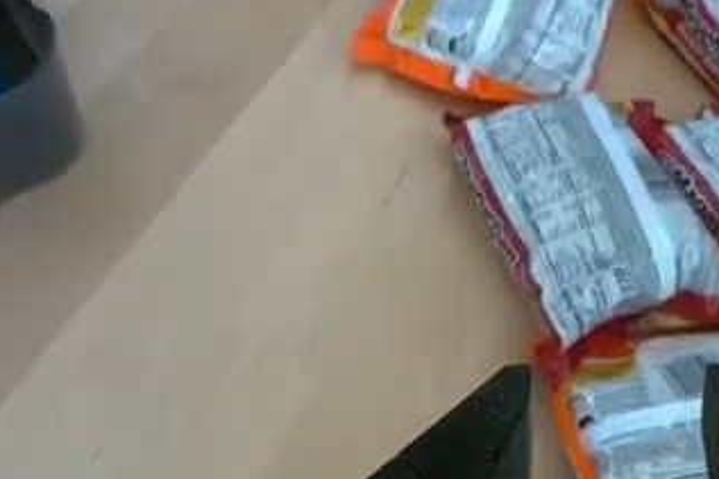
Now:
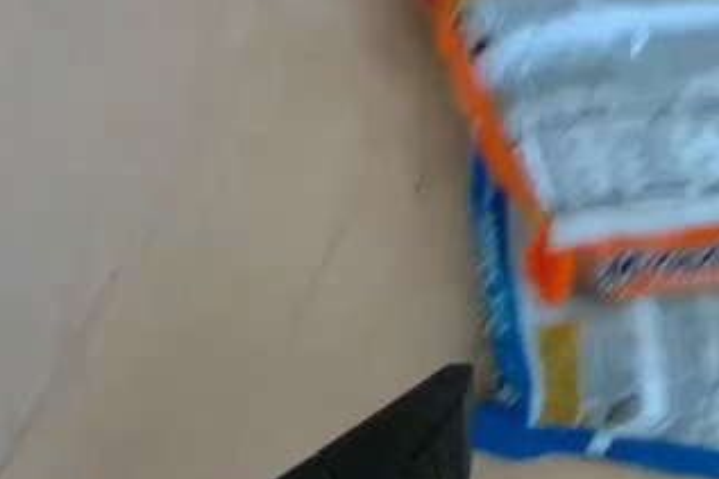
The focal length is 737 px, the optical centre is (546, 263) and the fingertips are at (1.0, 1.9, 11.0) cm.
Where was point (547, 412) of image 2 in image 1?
out of view
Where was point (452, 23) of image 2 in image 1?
[567, 402]
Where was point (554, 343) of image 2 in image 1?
out of view
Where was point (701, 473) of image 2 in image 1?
out of view
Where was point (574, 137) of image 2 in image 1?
out of view
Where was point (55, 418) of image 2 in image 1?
out of view
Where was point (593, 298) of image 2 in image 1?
out of view
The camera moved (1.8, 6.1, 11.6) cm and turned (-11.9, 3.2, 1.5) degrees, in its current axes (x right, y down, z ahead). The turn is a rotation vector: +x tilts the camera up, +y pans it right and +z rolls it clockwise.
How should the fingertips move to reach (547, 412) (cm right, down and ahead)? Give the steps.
Match in image 1: out of view, so can't triangulate
Estimated depth ≈ 21.8 cm
Right of the camera = (x - centre x) · depth / focal length = (547 - 546) · 21.8 / 737 = 0.0 cm
Down from the camera = (y - centre y) · depth / focal length = (412 - 263) · 21.8 / 737 = 4.4 cm
Offset = (right, down, depth) - fingertips = (0.0, 4.4, 21.8) - (1.0, 1.9, 11.0) = (-1.0, 2.5, 10.8) cm
Between the fingers? no
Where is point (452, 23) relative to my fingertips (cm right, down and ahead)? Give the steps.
Match in image 1: (567, 402)
Lens distortion: small
Without the rotation = (567, 402) rotated by (11.9, -3.2, -1.5) degrees = (527, 247)
Disparity in y = 247 - 23 = 224 px
Pixels from centre = 247 - 263 = -16 px
Depth = (focal length · move down - pixels from centre · move ahead) / disparity = (737 · 6.1 - (-16) · 11.6) / 224 = (4495.7 - (-185.6)) / 224 = 4681.3 / 224 = 20.9 cm
Right of the camera = (x - centre x) · depth / focal length = (452 - 546) · 20.9 / 737 = -2.7 cm
Down from the camera = (y - centre y) · depth / focal length = (23 - 263) · 20.9 / 737 = -6.8 cm
Offset = (right, down, depth) - fingertips = (-2.7, -6.8, 20.9) - (1.0, 1.9, 11.0) = (-3.7, -8.7, 9.9) cm
Between the fingers? no
